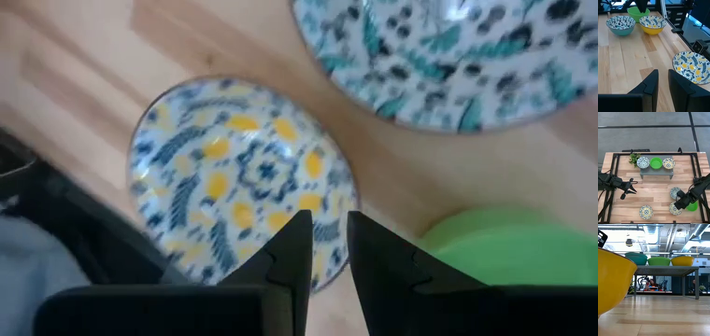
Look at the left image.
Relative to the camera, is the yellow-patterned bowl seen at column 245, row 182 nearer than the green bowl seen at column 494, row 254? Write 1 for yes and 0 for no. 0
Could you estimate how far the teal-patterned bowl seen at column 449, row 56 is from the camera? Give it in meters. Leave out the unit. 0.137
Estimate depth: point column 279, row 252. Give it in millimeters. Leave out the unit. 72
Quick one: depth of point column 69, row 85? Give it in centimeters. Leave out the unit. 22.2
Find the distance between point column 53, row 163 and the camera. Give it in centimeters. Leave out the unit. 25.4
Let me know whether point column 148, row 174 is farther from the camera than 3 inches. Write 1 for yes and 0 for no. 1
